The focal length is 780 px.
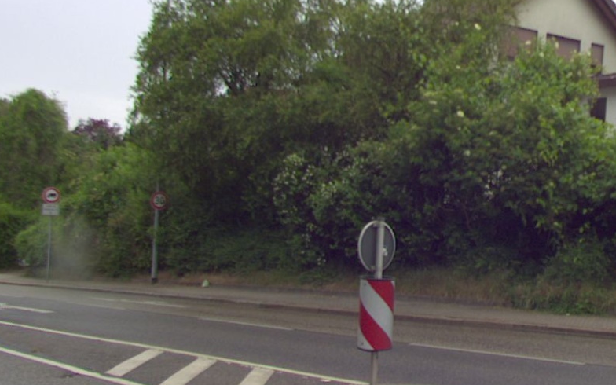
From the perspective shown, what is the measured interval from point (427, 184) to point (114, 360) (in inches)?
368

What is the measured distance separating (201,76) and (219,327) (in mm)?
11667

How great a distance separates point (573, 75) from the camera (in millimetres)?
18632

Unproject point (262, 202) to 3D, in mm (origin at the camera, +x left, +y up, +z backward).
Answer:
(1275, -275, -23419)

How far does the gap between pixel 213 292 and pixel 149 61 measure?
23.9 feet

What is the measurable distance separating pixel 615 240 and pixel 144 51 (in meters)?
16.0

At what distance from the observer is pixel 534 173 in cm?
1595

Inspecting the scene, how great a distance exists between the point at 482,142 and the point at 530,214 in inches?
72.5

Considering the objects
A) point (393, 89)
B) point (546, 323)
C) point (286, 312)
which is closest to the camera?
point (546, 323)

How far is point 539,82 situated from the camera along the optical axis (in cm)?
1822

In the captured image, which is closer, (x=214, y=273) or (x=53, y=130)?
(x=214, y=273)

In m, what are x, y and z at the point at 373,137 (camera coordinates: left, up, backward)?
(-1.74, 1.38, -20.40)

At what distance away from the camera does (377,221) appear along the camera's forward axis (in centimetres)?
1958

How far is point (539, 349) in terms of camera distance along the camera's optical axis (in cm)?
1097

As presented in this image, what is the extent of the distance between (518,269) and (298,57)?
9.17m

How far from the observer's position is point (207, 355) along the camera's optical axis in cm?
1043

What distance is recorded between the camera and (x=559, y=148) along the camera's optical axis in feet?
51.1

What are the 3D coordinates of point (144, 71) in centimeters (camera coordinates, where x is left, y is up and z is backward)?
(518, 380, -2696)

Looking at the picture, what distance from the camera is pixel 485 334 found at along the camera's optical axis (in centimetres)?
1313

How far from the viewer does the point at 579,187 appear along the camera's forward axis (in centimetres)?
1564

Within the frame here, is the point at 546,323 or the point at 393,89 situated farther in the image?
the point at 393,89

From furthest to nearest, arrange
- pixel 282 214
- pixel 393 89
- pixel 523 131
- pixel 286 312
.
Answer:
pixel 282 214, pixel 393 89, pixel 286 312, pixel 523 131

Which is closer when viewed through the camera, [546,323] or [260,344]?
[260,344]
